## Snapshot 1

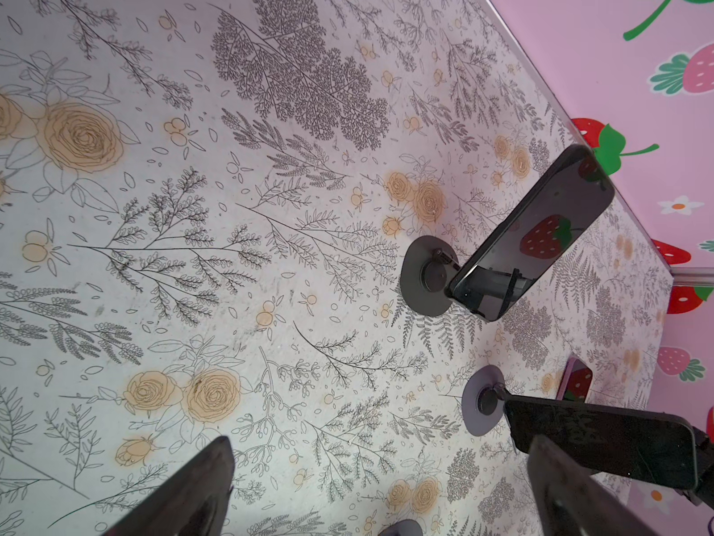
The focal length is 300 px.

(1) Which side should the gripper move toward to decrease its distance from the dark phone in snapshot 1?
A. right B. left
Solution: A
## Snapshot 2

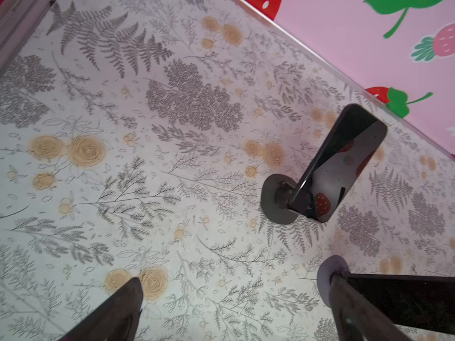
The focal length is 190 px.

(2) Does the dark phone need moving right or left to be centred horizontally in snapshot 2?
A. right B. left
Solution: B
